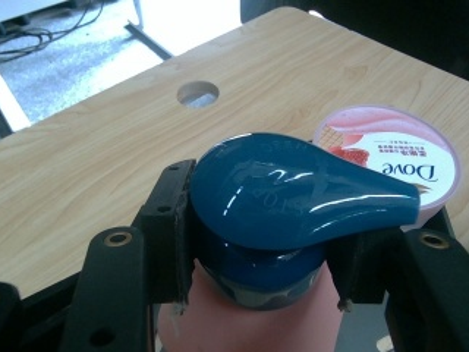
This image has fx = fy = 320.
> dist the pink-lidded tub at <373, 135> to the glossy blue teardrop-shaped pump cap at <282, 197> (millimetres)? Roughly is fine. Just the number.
174
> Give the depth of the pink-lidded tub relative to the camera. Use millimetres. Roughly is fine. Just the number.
222
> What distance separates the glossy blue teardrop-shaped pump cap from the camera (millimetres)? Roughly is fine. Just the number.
77
